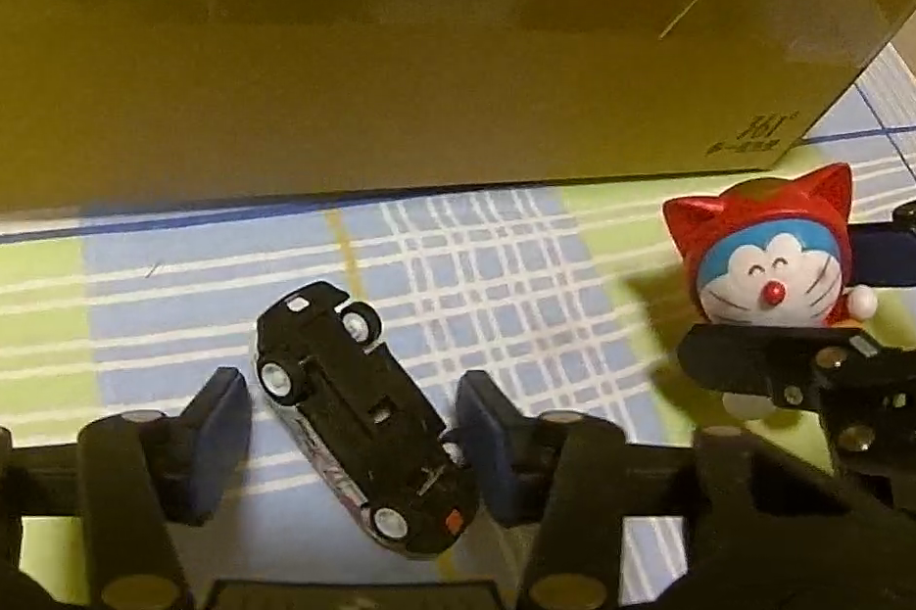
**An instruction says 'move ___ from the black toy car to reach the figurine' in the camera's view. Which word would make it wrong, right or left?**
left

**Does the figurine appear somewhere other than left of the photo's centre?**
yes

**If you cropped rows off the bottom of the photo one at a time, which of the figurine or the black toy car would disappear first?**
the black toy car

